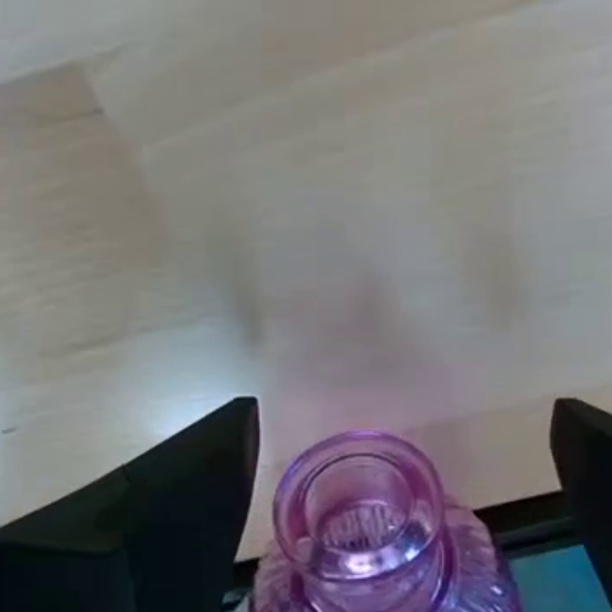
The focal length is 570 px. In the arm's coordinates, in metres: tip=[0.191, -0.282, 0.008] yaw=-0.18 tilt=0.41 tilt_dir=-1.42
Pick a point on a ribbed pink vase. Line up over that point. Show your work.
Ribbed pink vase: pixel (437, 584)
Going straight down, the gripper lands at: (388, 364)
Offset right in the picture ≈ 0.002 m
Offset up in the picture ≈ -0.015 m
Picture right, in the arm's axes = (cos(yaw), sin(yaw)) = (cos(-0.18), sin(-0.18)) = (0.984, -0.179)
Picture up, in the arm's axes = (-sin(yaw), cos(yaw)) = (0.179, 0.984)
Move = offset right × picture right + offset up × picture up = 0.002 × (0.984, -0.179) + (-0.015) × (0.179, 0.984) = (-0.001, -0.015) m
New position = tip + move = (0.191, -0.282) + (-0.001, -0.015) = (0.190, -0.297) m
Length of the move = √((-0.001)² + (-0.015)²) = 0.015 m
Already lined up (within 0.02 m)? 0.015 < 0.02, so yes
